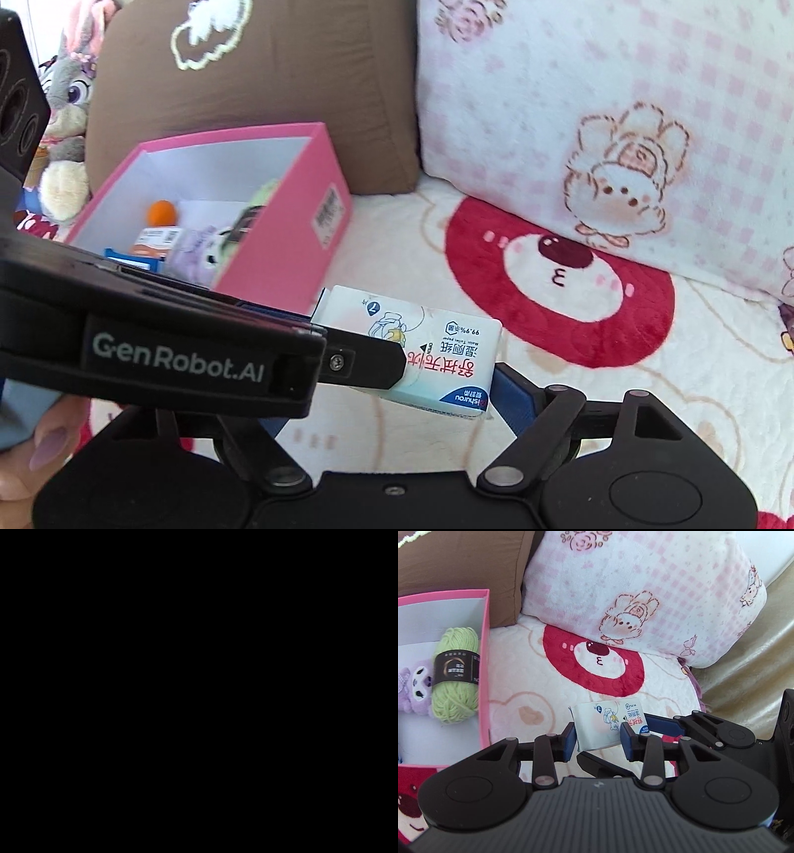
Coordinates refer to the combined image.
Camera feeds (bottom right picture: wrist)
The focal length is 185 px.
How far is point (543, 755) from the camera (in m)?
0.078
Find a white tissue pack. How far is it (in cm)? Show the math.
Location: (608, 724)
Edge pixels: (606, 700), (614, 745)
Size in pixels = √((614 - 606)² + (745 - 700)²) = 46 px
Actual size ≈ 4.1 cm
Distance = focal length · actual size / size in pixels = 185 · 4.1 / 46 = 16.5 cm
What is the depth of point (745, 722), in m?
0.521
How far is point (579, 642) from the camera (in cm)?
35.3
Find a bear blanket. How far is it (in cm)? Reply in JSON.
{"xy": [536, 684], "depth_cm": 28.0}
